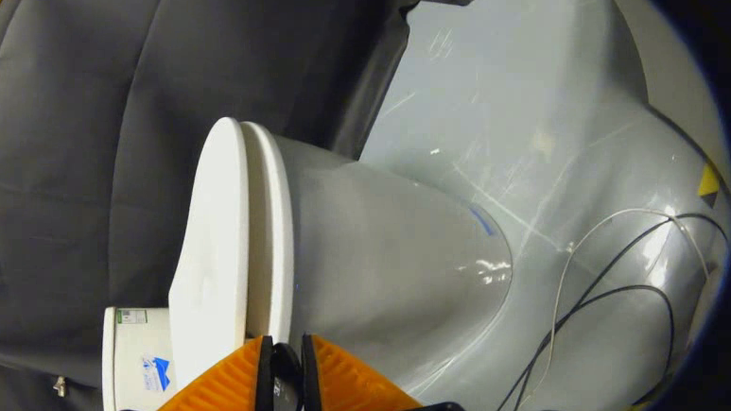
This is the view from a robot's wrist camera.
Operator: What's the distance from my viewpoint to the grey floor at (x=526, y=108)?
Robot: 0.252 meters
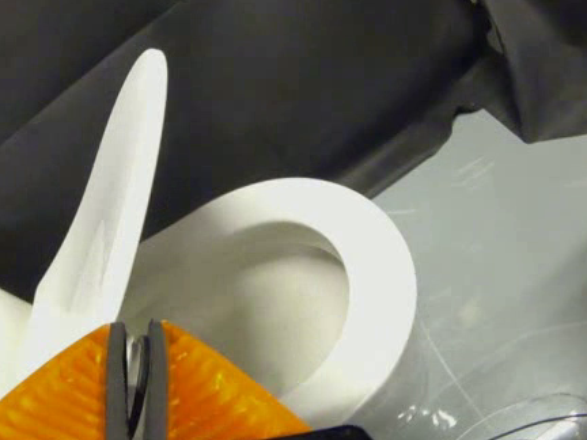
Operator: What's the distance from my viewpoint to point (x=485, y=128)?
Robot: 0.318 meters
